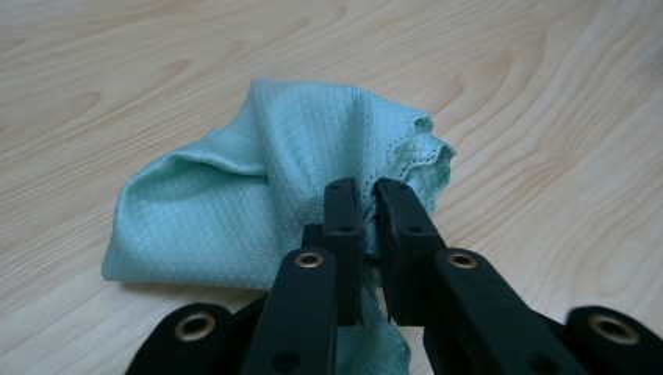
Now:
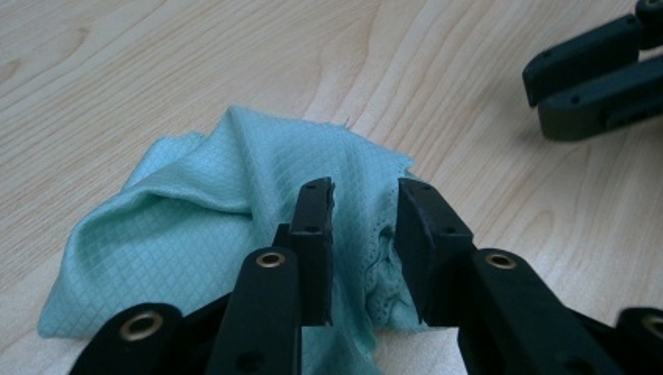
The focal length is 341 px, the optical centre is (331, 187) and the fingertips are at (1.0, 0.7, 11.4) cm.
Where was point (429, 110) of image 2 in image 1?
[591, 102]
